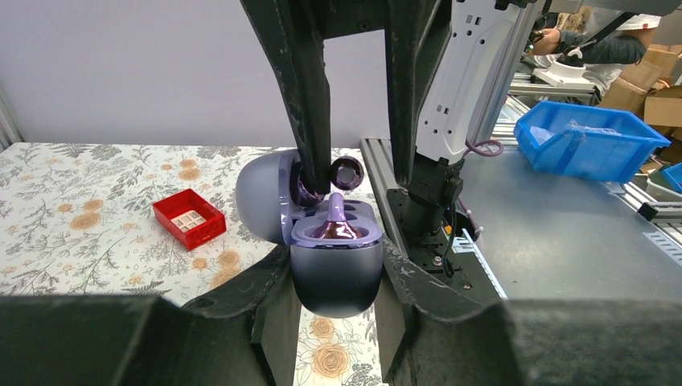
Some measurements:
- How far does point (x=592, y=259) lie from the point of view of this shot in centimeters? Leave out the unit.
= 55.2
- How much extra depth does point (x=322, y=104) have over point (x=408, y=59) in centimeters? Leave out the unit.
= 2.7
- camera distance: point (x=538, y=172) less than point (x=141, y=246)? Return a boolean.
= False
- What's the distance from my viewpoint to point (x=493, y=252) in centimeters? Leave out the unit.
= 54.7
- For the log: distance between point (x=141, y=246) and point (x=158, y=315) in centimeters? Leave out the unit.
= 53.8
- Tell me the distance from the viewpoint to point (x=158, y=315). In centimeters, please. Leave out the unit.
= 3.8
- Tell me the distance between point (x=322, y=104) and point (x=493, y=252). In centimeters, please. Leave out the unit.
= 50.1
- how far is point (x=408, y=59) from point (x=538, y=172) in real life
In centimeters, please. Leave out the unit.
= 78.1
